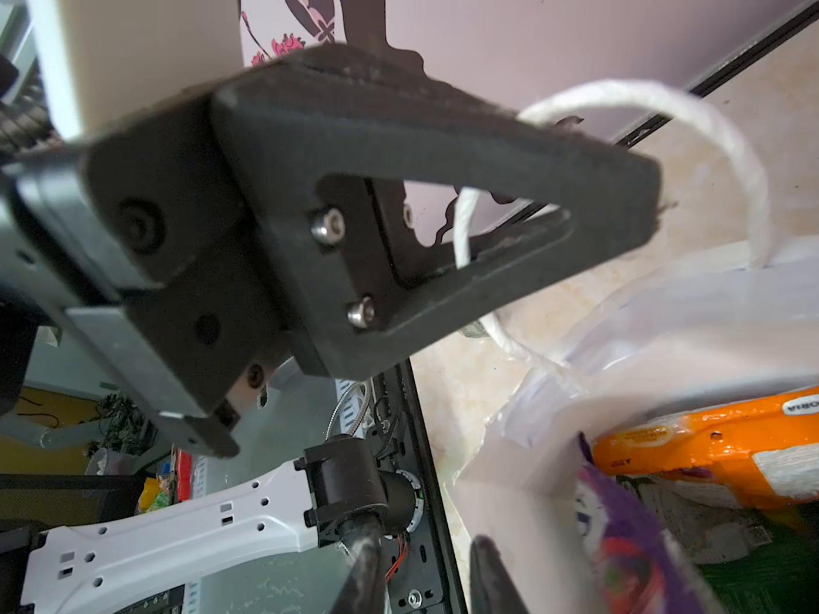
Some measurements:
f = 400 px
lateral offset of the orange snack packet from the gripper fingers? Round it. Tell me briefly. 7 inches to the right, roughly.
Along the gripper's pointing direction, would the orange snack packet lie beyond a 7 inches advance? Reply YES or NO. NO
